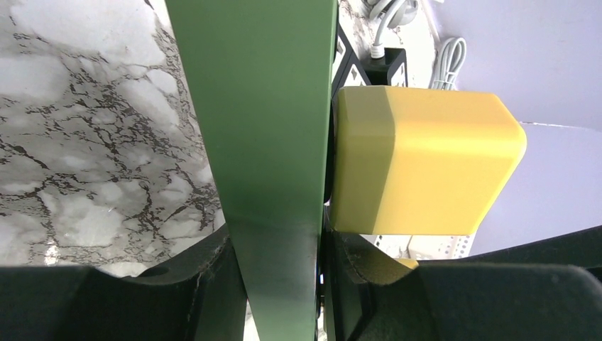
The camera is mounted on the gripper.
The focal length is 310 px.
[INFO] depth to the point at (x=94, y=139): 14.3 cm
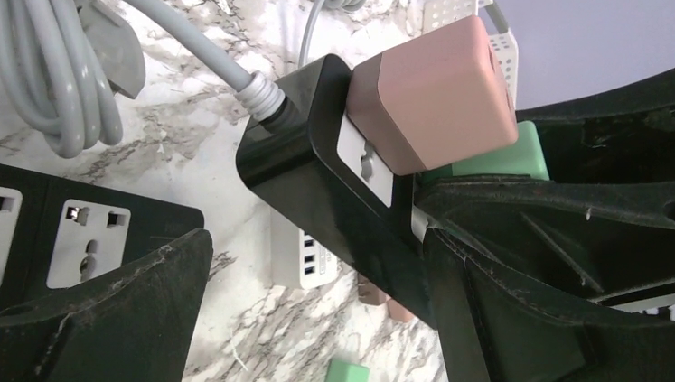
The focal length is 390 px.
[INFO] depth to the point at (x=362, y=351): 43.4 cm
